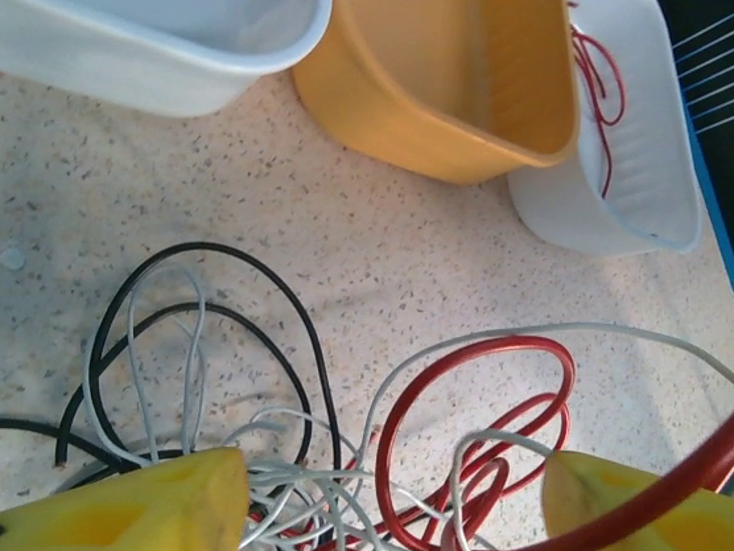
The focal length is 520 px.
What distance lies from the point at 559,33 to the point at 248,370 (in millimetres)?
262

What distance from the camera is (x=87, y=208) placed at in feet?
0.636

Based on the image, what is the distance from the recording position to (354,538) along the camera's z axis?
0.668 feet

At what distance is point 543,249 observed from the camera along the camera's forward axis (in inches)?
14.13

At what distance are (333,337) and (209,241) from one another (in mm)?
71

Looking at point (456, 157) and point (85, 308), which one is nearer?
point (85, 308)

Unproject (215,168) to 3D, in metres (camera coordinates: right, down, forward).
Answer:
(-0.066, -0.046, 0.228)

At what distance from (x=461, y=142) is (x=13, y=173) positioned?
176mm

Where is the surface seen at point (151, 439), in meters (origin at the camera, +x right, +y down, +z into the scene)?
(-0.078, 0.059, 0.187)

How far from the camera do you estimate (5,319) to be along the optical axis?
0.171m

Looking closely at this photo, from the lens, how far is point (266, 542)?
7.39 inches

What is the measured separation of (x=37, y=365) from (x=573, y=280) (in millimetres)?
331

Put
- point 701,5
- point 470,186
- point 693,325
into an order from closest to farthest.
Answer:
point 470,186 < point 693,325 < point 701,5

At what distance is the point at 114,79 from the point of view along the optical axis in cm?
17.9

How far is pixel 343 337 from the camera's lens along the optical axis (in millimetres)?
246

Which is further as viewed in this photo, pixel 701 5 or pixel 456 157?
pixel 701 5

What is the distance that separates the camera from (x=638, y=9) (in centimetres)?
42.5

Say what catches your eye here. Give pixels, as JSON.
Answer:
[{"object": "cables", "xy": [322, 490]}, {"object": "red strand", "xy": [704, 476]}, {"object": "red wire", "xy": [603, 93]}]
